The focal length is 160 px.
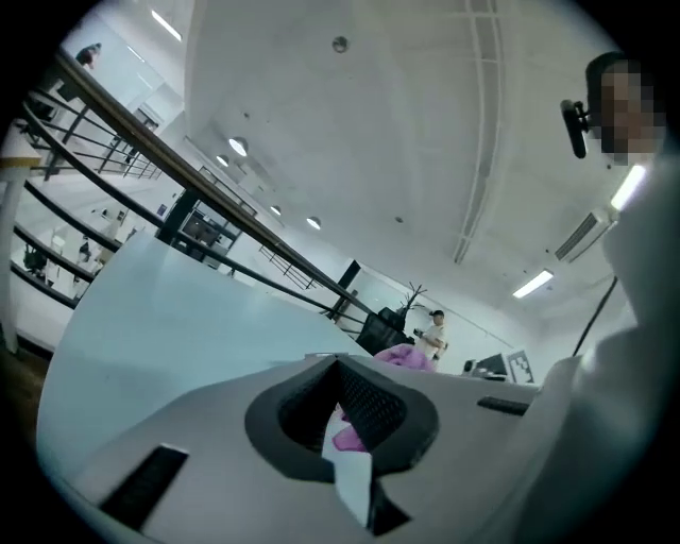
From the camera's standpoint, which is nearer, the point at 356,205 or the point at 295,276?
the point at 356,205

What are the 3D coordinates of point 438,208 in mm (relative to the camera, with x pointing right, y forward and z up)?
(2056, 2958, 1323)

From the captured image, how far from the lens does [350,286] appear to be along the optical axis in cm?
602.3

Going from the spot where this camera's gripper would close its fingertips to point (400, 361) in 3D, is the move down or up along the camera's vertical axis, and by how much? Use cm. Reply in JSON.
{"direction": "down", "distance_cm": 6.4}

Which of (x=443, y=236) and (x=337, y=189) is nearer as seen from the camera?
(x=443, y=236)

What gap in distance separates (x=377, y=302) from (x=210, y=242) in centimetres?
721.8

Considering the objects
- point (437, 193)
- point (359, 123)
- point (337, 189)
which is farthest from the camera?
point (337, 189)

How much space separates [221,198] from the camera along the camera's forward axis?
0.489 m

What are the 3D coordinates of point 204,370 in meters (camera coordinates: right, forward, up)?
(-0.209, 0.179, -0.152)

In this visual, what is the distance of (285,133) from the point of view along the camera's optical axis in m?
3.258

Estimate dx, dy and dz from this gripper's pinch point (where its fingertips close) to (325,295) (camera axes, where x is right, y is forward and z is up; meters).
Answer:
(-0.330, 3.286, -0.474)

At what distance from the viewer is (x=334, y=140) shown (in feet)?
9.537

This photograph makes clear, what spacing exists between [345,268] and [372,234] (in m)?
1.430

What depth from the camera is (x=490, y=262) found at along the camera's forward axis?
117.21 inches

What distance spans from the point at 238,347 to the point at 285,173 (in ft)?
20.220

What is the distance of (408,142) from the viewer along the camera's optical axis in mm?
2133

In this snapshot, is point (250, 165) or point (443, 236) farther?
point (250, 165)

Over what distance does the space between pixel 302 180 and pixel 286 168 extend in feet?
2.237

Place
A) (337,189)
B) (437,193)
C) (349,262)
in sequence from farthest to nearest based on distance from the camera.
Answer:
(349,262) → (337,189) → (437,193)

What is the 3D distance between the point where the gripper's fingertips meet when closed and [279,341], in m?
0.411

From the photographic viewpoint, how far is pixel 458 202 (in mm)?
2502

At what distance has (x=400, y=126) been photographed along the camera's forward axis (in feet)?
6.429

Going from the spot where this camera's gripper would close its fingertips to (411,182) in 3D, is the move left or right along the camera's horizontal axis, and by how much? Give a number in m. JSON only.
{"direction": "right", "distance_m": 1.415}

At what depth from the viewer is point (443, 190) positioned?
251.9 cm

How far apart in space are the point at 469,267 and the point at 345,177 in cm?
402.1

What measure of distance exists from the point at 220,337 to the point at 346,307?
4.773 metres

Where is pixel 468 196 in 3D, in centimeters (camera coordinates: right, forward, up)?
(225.5, 225.1, 133.8)
